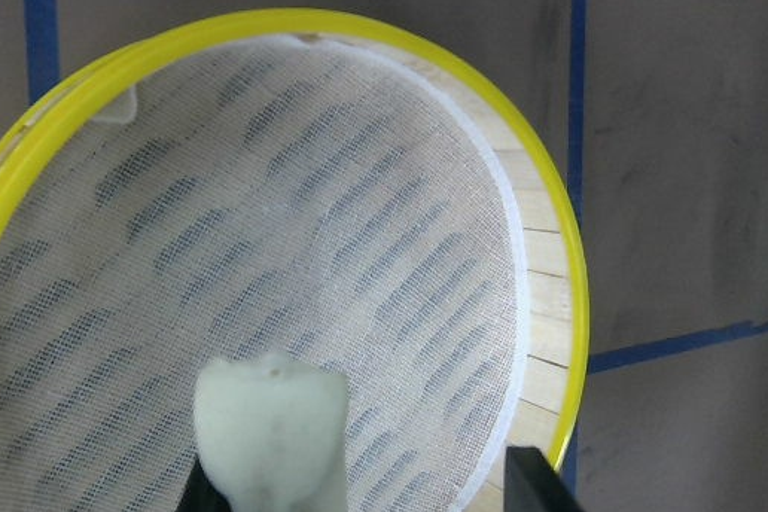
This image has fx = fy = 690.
1. how far to strafe and how far to raise or lower to aim at the cream bun
Reply in plain English.
The move is 0.8 inches left and 0.7 inches up.
2. camera to the cream bun distance pls
Reply in plain English.
Its depth is about 5.3 inches.
